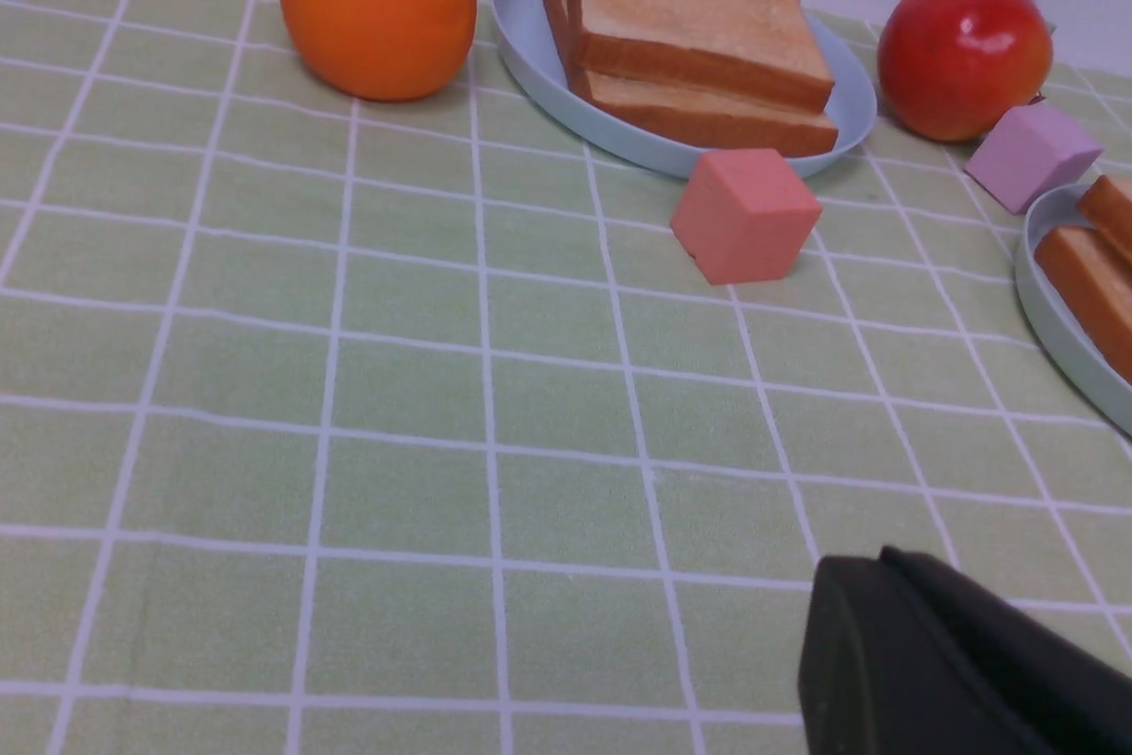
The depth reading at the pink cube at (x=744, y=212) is 33.2 cm.
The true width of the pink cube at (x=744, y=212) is 4.8 cm.
